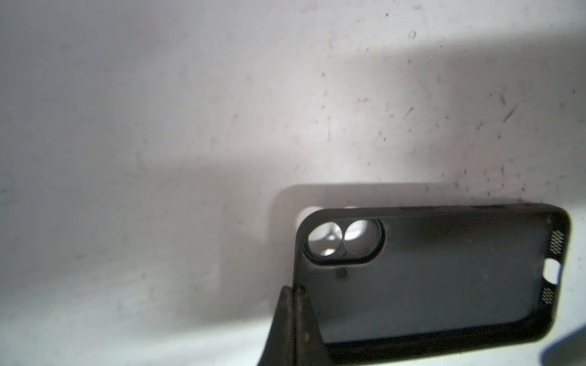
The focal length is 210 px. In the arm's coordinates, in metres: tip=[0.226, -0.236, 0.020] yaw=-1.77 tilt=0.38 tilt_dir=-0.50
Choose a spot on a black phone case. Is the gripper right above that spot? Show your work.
Black phone case: pixel (448, 288)
Where the gripper would land: (287, 281)
Offset right in the picture ≈ 0.087 m
Offset up in the picture ≈ -0.006 m
Picture right, in the arm's axes = (cos(yaw), sin(yaw)) = (cos(-1.77), sin(-1.77)) = (-0.198, -0.980)
Picture up, in the arm's axes = (-sin(yaw), cos(yaw)) = (0.980, -0.198)
Move = offset right × picture right + offset up × picture up = 0.087 × (-0.198, -0.980) + (-0.006) × (0.980, -0.198) = (-0.023, -0.084) m
New position = tip + move = (0.226, -0.236) + (-0.023, -0.084) = (0.203, -0.320) m
Distance to move = √((-0.023)² + (-0.084)²) = 0.087 m
Lined up (within 0.02 m)? 0.087 ≥ 0.02, so no
